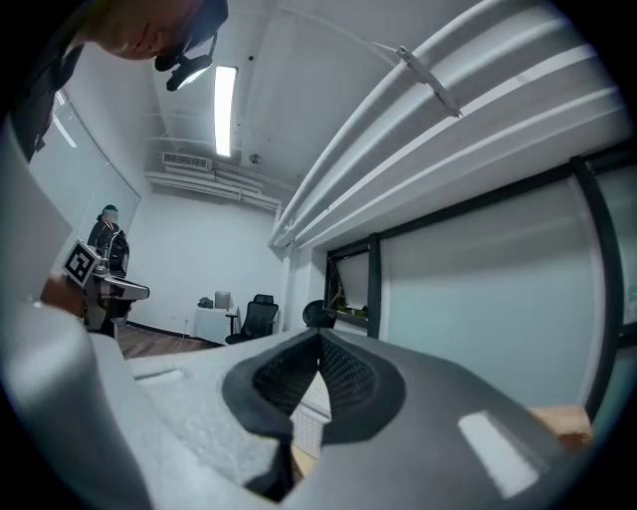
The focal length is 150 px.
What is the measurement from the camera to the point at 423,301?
100.4 centimetres

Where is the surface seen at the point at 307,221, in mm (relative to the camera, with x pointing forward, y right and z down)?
(1807, -115, -426)

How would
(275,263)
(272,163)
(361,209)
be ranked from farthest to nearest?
1. (275,263)
2. (272,163)
3. (361,209)

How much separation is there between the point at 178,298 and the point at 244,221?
2024mm

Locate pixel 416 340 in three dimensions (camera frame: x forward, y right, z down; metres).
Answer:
(0.972, 0.796, 0.666)

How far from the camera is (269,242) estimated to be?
9.641 ft

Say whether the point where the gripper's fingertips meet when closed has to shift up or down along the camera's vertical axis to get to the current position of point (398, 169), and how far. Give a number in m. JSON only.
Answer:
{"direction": "up", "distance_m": 0.665}

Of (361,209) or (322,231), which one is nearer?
(361,209)

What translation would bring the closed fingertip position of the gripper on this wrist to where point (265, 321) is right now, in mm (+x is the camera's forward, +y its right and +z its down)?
(2157, -825, 1002)

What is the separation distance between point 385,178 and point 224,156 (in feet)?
9.48

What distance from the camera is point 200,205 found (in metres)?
2.60

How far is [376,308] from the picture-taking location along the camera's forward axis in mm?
1319

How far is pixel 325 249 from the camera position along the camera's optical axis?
230.0 centimetres

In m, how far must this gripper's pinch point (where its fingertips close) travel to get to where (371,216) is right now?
1.24

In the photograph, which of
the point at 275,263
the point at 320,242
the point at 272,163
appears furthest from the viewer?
the point at 275,263

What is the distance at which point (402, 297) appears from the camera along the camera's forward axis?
1186 mm

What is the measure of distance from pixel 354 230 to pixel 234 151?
8.461ft

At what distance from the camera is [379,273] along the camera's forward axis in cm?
140.4

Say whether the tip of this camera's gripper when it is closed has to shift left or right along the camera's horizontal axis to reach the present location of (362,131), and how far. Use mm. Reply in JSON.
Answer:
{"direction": "right", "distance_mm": 255}

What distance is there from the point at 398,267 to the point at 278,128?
2464 mm

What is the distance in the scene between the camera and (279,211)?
9.196ft

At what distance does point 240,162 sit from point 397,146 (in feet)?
9.30

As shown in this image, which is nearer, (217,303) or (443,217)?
(443,217)

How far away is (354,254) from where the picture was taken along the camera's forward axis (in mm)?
1815

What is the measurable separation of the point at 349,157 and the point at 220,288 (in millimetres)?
2954

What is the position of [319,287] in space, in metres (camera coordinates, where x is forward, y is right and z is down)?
(2.227, 0.053, 0.467)

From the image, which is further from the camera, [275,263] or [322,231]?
[275,263]
